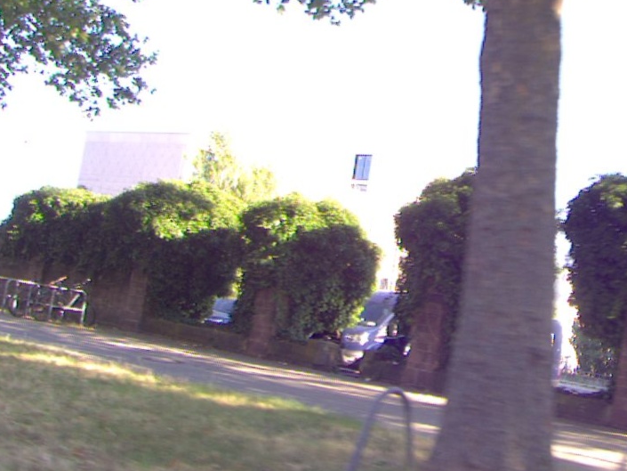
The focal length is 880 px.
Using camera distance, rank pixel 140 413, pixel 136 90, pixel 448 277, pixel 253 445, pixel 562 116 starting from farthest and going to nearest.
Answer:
pixel 136 90 → pixel 448 277 → pixel 140 413 → pixel 253 445 → pixel 562 116

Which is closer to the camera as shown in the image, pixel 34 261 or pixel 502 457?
pixel 502 457

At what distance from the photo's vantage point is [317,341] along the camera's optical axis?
784 inches

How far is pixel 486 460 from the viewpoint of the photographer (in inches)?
241

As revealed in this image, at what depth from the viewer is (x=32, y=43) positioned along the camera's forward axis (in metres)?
18.5

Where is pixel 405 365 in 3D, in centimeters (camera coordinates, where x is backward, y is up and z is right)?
(-1841, -263, 191)

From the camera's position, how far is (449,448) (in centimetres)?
638

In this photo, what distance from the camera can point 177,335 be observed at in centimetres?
2300

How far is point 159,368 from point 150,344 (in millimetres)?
5665

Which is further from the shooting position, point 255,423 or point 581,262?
point 581,262

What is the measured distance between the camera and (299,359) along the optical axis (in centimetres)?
2010

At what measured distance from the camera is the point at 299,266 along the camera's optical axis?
69.4 feet

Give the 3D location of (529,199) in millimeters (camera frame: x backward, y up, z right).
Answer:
(-6494, 271, 1618)

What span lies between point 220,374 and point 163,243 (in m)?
8.91

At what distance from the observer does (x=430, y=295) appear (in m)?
17.9

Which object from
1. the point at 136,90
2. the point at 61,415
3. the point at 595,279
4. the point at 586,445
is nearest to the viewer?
the point at 61,415

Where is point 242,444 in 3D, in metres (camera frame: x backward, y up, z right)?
(-8.25, -1.85, -0.64)

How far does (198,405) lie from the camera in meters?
10.7

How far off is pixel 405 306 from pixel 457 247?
212cm

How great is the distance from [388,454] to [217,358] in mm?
10948

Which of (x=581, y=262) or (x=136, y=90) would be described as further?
(x=136, y=90)

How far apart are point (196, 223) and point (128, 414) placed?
14.4 m

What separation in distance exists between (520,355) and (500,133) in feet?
5.42
